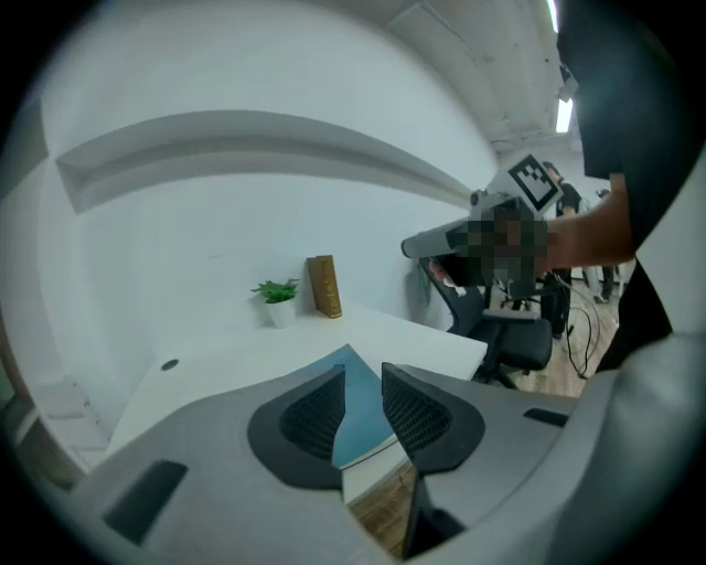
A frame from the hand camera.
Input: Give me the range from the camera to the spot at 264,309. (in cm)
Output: 57.1 cm
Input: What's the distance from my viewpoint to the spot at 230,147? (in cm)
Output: 41.3 cm
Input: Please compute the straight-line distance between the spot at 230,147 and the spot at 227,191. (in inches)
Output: 7.0 in
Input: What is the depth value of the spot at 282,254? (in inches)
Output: 23.4 in
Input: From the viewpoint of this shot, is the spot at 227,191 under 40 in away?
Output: yes
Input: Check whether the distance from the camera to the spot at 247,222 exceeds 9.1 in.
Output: yes
